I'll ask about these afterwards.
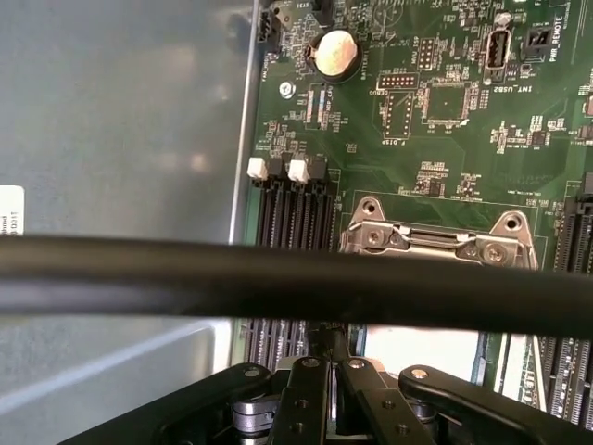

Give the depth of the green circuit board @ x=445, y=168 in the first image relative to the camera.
Maybe 0.149 meters.
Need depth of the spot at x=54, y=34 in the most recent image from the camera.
Close to 0.094 meters.
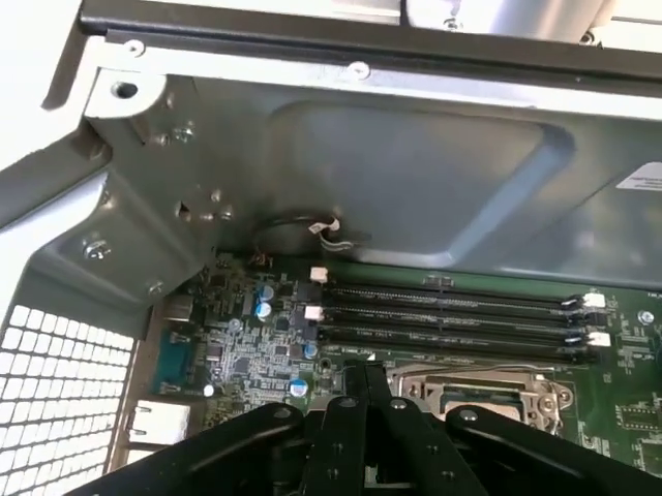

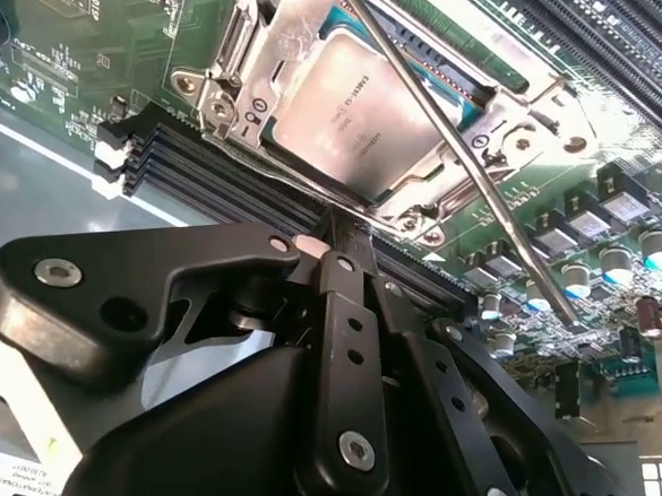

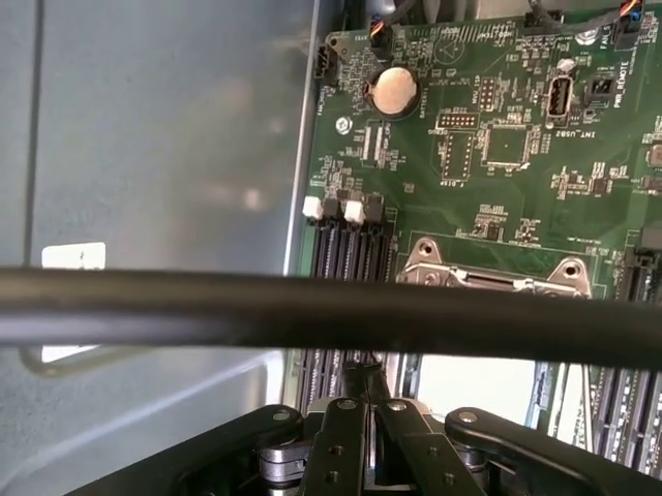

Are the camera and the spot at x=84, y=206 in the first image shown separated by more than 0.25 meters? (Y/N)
N
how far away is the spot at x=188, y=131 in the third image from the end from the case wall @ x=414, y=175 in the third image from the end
I get 0.078 meters.
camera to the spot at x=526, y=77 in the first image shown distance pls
It's roughly 0.137 meters from the lens.
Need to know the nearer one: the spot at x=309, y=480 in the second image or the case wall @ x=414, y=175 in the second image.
The spot at x=309, y=480 in the second image, it seems.
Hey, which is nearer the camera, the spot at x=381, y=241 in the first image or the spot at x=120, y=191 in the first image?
The spot at x=120, y=191 in the first image is nearer.
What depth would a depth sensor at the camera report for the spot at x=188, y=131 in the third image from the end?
Depth: 0.122 meters.
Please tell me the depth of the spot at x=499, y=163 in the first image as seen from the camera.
0.141 meters.
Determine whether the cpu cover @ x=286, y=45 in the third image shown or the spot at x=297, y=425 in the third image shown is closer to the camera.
Should be the spot at x=297, y=425 in the third image shown.
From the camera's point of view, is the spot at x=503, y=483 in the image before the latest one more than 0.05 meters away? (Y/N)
Y
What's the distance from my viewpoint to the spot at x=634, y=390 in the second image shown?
Somewhere near 0.215 meters.
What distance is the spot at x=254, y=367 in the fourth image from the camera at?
Depth: 0.195 meters.
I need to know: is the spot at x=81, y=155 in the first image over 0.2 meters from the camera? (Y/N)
N
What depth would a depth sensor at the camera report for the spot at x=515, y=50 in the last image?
That's 0.159 meters.
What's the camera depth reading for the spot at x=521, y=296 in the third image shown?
Around 0.171 meters.
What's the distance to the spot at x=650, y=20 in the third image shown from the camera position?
The camera is 0.088 meters from the spot at x=650, y=20 in the third image shown.
